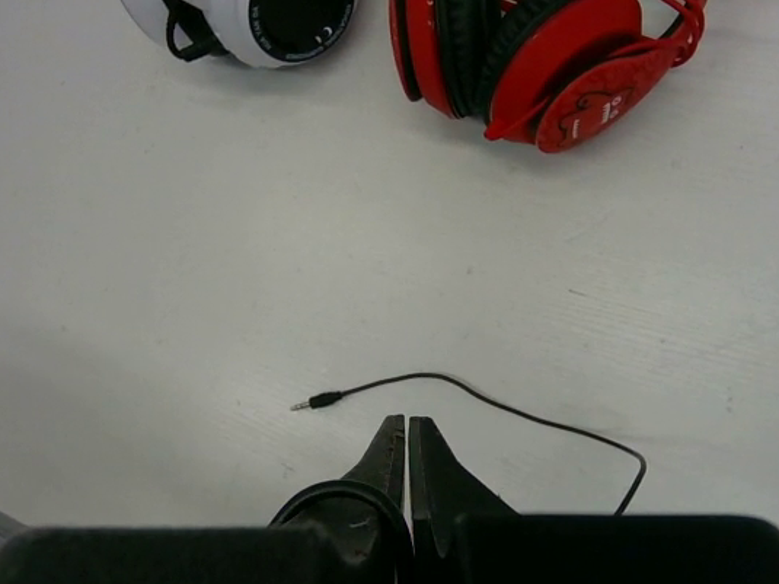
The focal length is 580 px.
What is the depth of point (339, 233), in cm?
36.0
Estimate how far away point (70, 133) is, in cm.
42.7
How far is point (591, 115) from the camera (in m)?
0.273
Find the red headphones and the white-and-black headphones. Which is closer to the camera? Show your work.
Red headphones: at (555, 70), depth ≈ 25.4 cm
White-and-black headphones: at (270, 21), depth ≈ 31.4 cm
Depths: 25.4 < 31.4
Closer to the camera: red headphones
